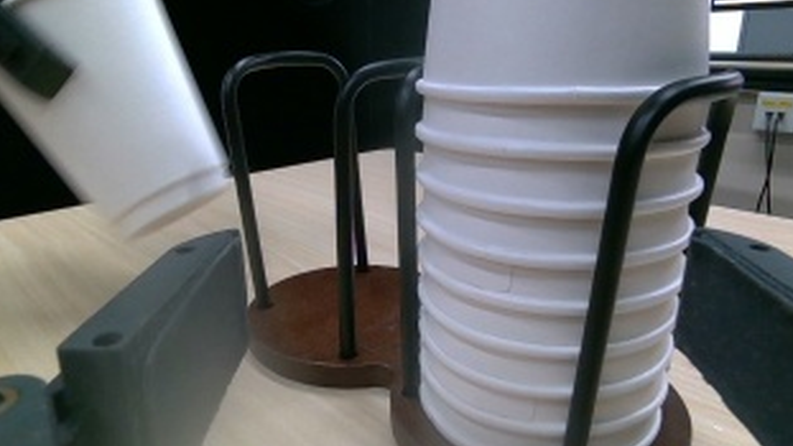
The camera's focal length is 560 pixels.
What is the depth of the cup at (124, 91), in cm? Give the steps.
True size ≈ 7.9 cm
Opposite edges: (30, 138), (186, 61)
Apparent size = √((186 - 30)² + (138 - 61)²) = 174 px
Distance from the camera = focal length · true size / apparent size = 560 · 7.9 / 174 = 25.4 cm
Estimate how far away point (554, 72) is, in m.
0.132
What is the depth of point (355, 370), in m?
0.224
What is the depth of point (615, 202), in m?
0.131
